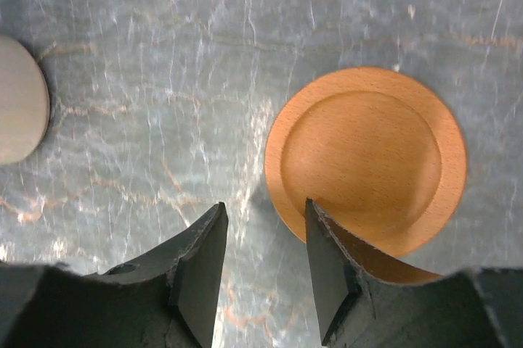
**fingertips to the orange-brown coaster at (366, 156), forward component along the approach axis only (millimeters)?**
16 millimeters

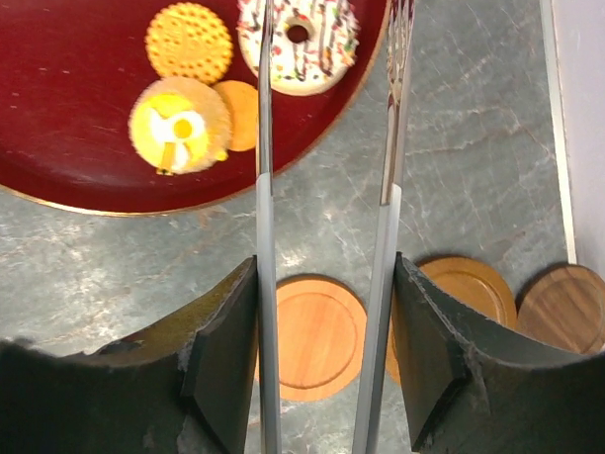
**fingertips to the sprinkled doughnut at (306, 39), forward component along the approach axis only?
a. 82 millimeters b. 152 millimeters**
b. 152 millimeters

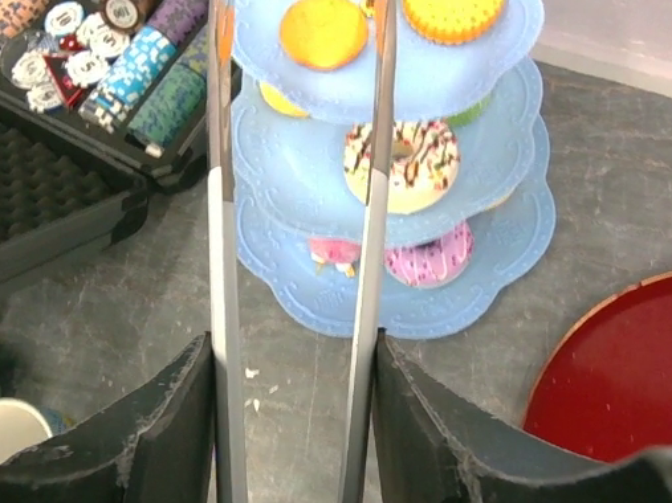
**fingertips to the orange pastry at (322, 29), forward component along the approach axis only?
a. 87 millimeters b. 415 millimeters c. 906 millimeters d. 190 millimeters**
d. 190 millimeters

